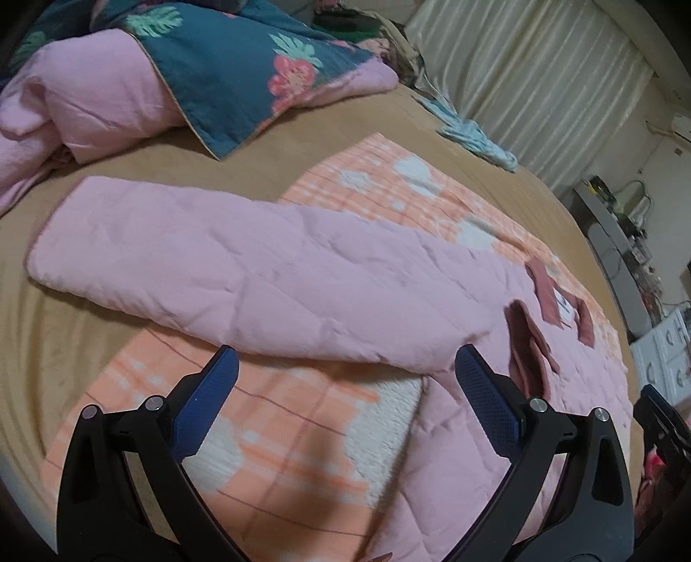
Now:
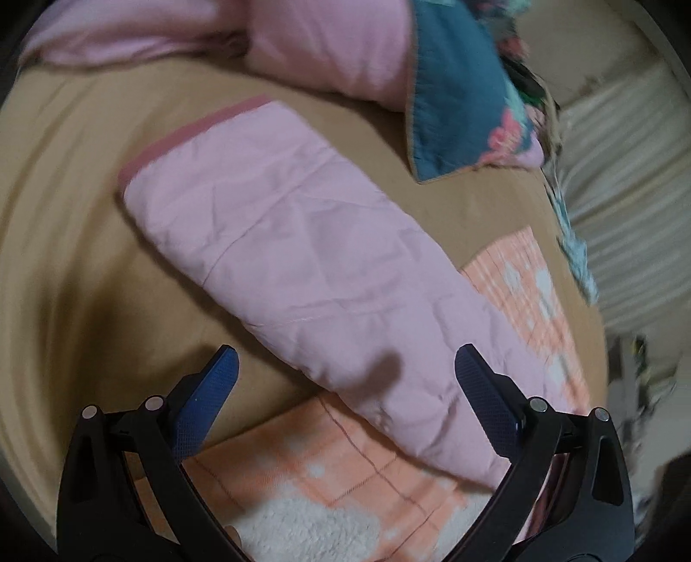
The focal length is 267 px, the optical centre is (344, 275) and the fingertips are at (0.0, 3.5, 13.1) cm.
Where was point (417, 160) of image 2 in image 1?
[210, 146]
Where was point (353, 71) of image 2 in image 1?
[133, 121]
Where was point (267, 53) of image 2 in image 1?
[81, 148]
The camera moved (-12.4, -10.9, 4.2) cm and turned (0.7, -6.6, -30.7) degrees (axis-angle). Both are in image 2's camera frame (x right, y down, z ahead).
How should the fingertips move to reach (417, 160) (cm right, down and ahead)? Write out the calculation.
Match in image 1: (210, 146)
Lens distortion: too large to triangulate
Depth ≈ 29.9 cm
Right of the camera ≈ 9.0 cm
Down from the camera ≈ -14.2 cm
From the fingertips = (right, down, depth) - fingertips = (9.0, -14.2, 29.9) - (0.0, 3.5, 13.1) = (9.0, -17.7, 16.8) cm
Between the fingers? no
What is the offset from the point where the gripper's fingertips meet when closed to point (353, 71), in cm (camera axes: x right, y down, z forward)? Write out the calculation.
Match in image 1: (133, 121)
Lens distortion: too large to triangulate
Depth ≈ 21.9 cm
Right of the camera ≈ 0.9 cm
Down from the camera ≈ -21.4 cm
From the fingertips = (right, down, depth) - fingertips = (0.9, -21.4, 21.9) - (0.0, 3.5, 13.1) = (0.9, -24.9, 8.8) cm
Between the fingers? no
